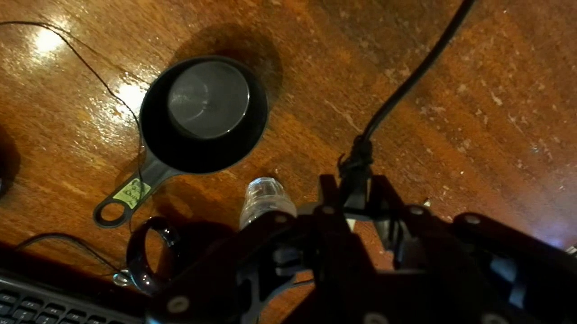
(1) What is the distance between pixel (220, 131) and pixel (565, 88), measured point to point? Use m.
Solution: around 0.329 m
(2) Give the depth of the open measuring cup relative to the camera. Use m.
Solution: around 0.266 m
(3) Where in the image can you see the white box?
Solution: can't see any white box
